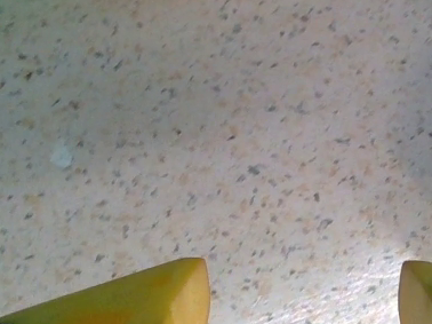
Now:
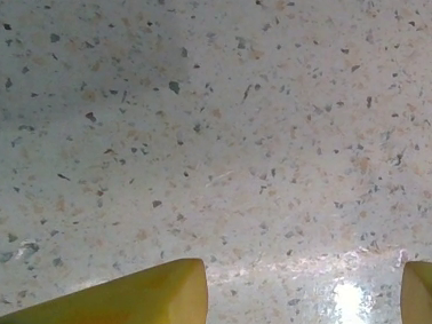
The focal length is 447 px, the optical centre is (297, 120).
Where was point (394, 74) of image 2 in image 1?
out of view
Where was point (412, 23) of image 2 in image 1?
hidden
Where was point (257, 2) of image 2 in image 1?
out of view
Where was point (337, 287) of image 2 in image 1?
out of view
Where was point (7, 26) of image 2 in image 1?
out of view
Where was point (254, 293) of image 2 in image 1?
out of view
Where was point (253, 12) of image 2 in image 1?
out of view
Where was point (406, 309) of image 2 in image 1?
on the gripper
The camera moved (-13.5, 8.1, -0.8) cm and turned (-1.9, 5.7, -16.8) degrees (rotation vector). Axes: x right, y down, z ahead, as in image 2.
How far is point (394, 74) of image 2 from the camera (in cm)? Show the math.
Same point in image 1: out of view, so can't triangulate
Depth ≈ 17.6 cm
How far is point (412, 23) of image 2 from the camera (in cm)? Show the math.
Same point in image 1: hidden, so can't triangulate
Depth ≈ 17.6 cm
